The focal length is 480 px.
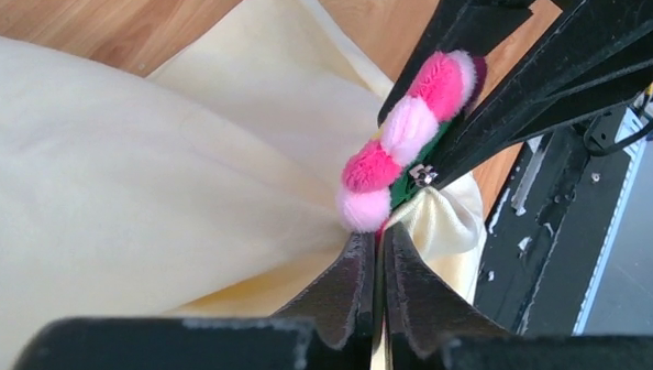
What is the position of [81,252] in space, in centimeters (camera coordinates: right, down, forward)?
(-9.3, 2.6, 19.6)

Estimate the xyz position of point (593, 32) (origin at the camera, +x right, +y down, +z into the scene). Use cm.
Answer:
(6.1, -3.5, 10.1)

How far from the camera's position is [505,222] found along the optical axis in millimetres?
370

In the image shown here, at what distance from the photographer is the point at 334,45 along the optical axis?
1.069ft

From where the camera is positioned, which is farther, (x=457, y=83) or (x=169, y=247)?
(x=169, y=247)

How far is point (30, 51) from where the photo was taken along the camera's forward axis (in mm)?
212

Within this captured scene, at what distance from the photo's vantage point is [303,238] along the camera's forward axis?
6.89 inches

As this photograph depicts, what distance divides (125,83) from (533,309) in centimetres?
32.7

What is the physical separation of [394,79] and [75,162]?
0.220 meters

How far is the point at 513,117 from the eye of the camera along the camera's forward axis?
0.390 ft

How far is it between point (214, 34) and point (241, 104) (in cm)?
4.6

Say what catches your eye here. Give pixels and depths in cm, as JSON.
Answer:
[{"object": "brooch", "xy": [406, 130], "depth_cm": 11.2}, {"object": "garment", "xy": [131, 191], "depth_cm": 19.4}]

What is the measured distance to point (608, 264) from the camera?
404 mm

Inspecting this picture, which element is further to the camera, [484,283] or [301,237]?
[484,283]

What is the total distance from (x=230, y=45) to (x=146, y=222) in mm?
151

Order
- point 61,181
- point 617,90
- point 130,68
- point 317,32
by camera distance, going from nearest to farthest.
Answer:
point 617,90
point 61,181
point 130,68
point 317,32

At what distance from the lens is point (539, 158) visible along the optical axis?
1.286ft

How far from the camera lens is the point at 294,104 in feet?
1.016
